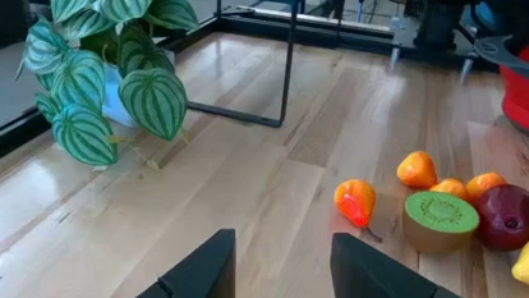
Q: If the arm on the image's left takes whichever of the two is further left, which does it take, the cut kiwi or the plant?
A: The plant
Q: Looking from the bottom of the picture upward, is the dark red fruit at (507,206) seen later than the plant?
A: No
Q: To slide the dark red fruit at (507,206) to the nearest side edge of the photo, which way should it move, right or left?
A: Right
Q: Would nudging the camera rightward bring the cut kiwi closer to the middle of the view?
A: Yes
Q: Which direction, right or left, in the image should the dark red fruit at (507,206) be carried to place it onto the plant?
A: Left
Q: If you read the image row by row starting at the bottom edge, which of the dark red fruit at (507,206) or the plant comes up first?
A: The dark red fruit
